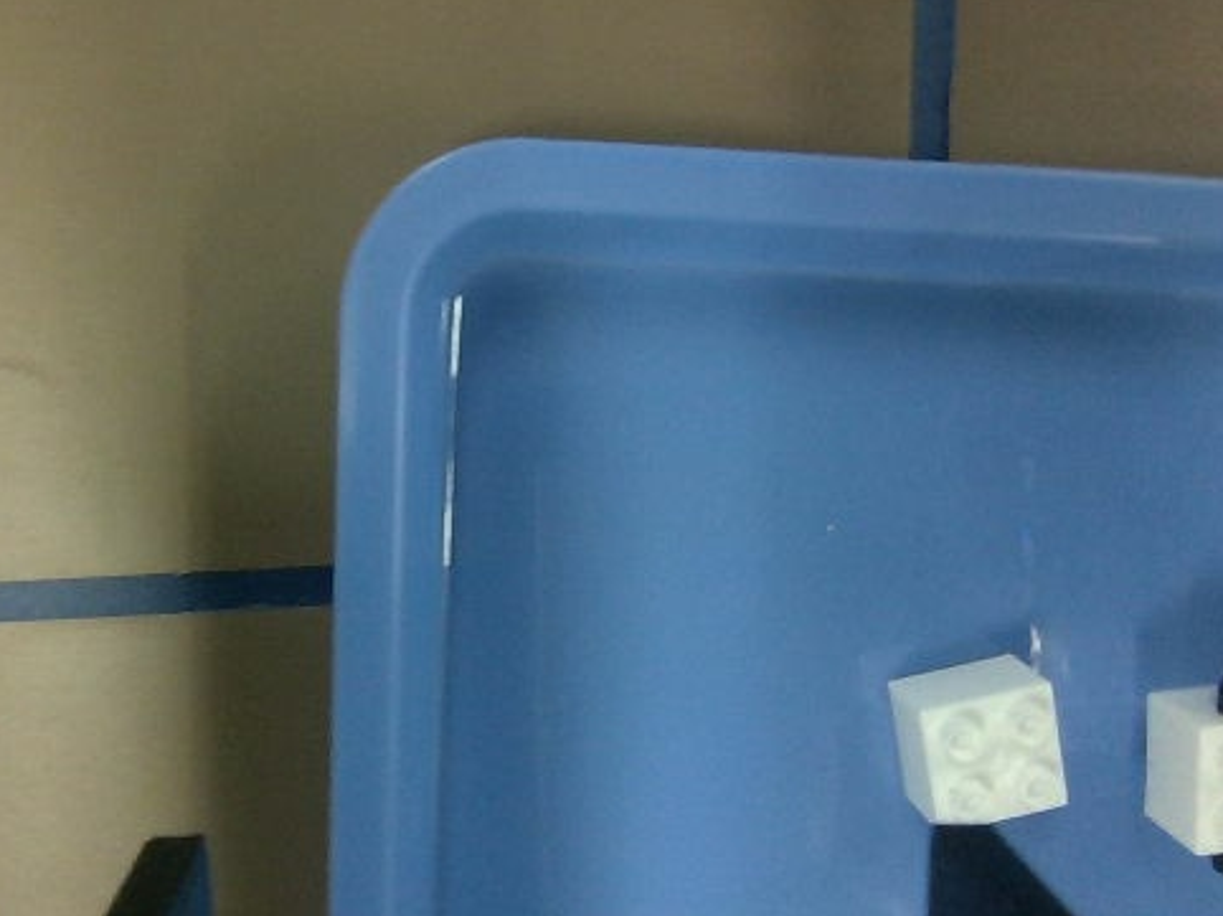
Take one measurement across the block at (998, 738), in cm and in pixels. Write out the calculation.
Physical span ~ 3.6 cm
Endpoints: (899, 755), (1056, 729)
Span in the image = sqrt((1056 - 899)**2 + (755 - 729)**2) = 159 px
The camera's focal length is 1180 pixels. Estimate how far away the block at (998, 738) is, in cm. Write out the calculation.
Distance from the camera = focal length * physical span / span in the image = 1180 * 3.6 / 159 = 26.7 cm
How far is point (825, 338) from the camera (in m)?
0.274
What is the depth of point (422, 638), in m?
0.267
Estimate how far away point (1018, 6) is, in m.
0.264
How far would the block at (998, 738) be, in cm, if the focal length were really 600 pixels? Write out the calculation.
Distance from the camera = focal length * physical span / span in the image = 600 * 3.6 / 159 = 13.6 cm
